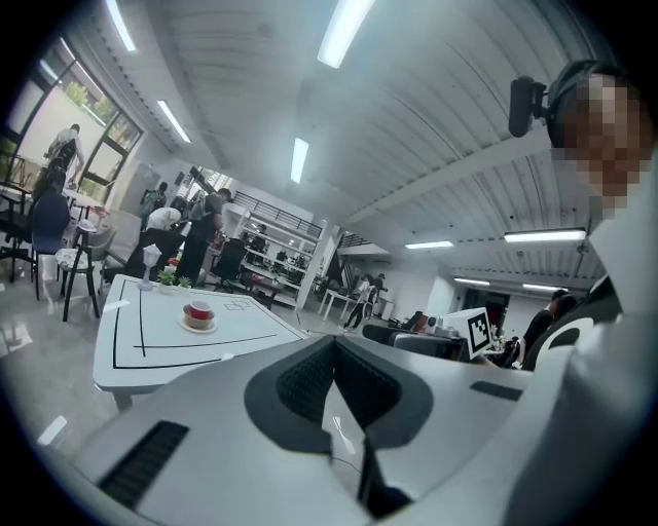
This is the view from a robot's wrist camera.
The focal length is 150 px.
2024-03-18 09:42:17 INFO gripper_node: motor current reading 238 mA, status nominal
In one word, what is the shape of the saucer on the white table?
Round

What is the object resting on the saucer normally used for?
Holding drinks

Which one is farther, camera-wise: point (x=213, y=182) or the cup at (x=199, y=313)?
point (x=213, y=182)

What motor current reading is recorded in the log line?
238 mA

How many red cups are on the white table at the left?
One

